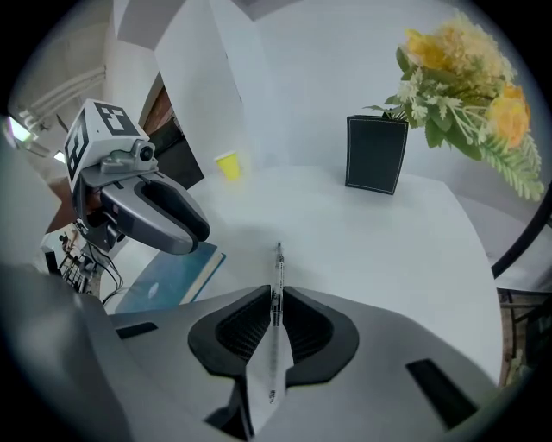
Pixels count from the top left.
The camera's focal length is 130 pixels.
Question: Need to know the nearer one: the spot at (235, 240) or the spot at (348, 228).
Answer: the spot at (348, 228)

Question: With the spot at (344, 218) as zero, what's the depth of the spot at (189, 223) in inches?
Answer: about -1.4 in

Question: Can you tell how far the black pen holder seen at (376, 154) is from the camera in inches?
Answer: about 5.9 in

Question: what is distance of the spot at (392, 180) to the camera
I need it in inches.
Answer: about 6.2 in

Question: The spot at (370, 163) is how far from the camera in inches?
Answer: about 6.5 in

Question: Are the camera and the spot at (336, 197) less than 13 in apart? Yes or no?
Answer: yes

